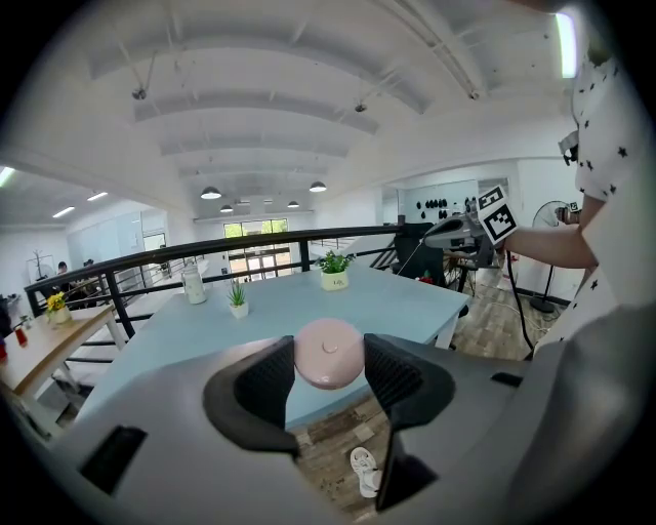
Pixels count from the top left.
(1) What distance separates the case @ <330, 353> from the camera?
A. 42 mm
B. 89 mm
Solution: B.
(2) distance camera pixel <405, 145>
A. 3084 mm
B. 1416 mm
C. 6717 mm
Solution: A.
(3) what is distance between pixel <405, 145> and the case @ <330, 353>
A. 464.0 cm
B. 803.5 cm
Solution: A.
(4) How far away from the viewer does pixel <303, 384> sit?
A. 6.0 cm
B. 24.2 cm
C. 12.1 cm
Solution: B.
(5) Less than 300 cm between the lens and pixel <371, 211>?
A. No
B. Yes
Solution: A.
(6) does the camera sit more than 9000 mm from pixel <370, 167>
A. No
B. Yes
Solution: A.
